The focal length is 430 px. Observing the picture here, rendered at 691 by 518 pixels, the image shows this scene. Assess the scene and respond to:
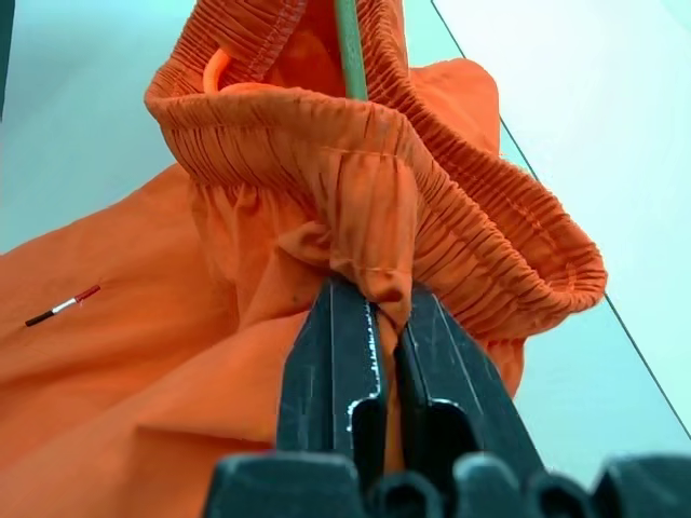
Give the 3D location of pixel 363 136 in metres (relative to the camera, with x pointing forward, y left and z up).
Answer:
(0.074, -0.004, 0.021)

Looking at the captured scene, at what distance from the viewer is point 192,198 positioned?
0.437ft

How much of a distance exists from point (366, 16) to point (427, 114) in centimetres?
3.1

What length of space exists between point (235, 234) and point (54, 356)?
0.123 metres

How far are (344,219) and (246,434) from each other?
0.044m

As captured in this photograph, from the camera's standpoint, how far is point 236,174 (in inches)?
4.34

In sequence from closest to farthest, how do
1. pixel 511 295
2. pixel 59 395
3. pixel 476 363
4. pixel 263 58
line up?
pixel 476 363, pixel 511 295, pixel 263 58, pixel 59 395

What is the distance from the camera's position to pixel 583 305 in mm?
97

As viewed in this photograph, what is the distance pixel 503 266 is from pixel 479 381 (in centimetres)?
3.5

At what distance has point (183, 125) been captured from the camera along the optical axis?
10.8 centimetres

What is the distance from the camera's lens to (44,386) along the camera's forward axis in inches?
7.18

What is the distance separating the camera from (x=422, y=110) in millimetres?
111

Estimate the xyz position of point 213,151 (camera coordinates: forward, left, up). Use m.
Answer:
(0.109, 0.032, 0.027)

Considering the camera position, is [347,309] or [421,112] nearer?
[347,309]

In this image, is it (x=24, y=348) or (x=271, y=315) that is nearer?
(x=271, y=315)

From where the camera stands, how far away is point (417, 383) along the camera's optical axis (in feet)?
0.207

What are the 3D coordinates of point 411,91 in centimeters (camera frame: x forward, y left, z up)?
(11.3, -1.9, 4.4)

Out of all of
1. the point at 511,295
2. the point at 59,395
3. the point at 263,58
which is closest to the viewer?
the point at 511,295

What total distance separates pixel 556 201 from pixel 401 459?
0.077 metres

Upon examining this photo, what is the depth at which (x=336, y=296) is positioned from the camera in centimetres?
7.2

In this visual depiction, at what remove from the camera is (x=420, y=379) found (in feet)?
0.208

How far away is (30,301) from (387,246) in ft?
0.639
